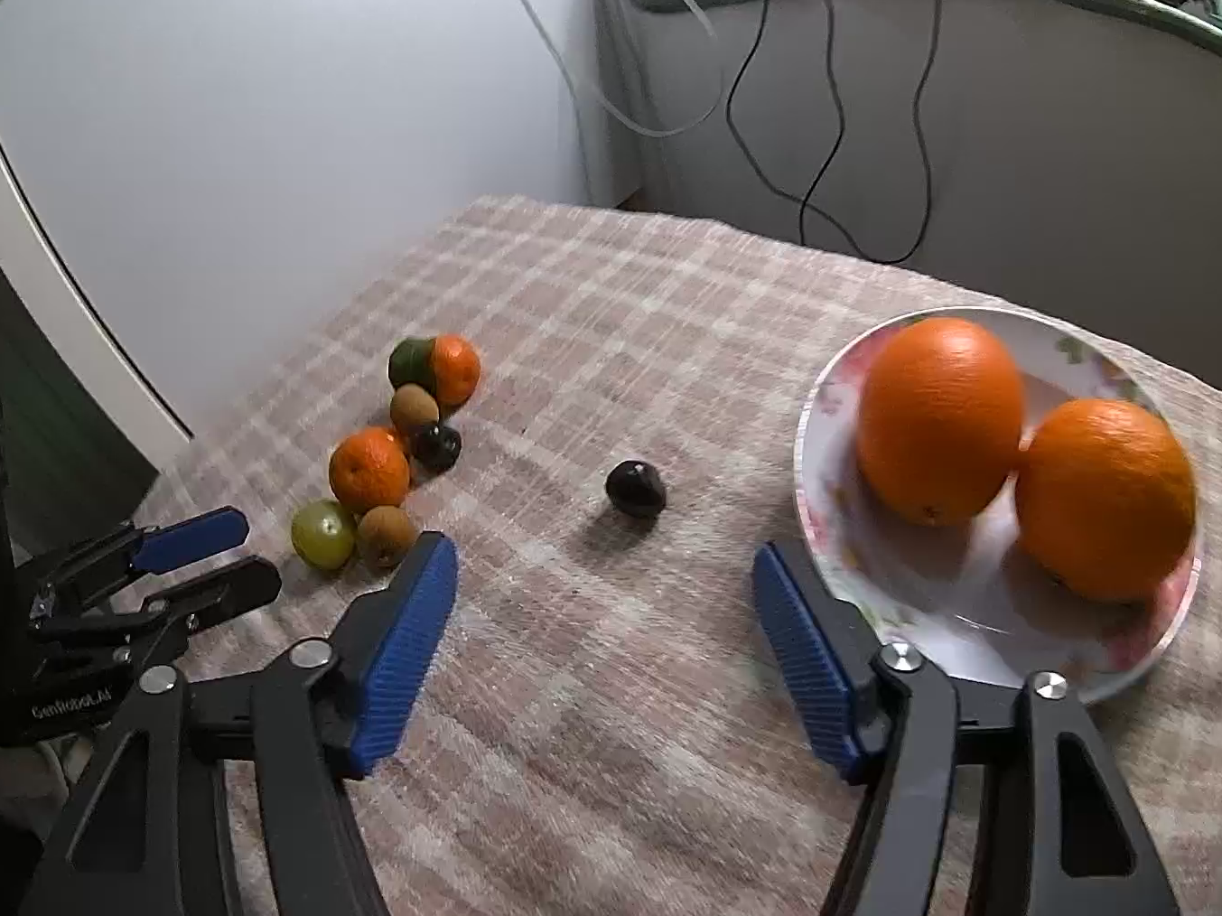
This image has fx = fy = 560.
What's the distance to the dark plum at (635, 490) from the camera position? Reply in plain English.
About 21.2 cm from the camera.
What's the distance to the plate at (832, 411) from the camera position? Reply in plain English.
About 20.0 cm from the camera.
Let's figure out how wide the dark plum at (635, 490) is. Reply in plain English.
2.6 cm, roughly.
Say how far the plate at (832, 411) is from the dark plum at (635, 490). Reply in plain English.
That's roughly 8.2 cm.
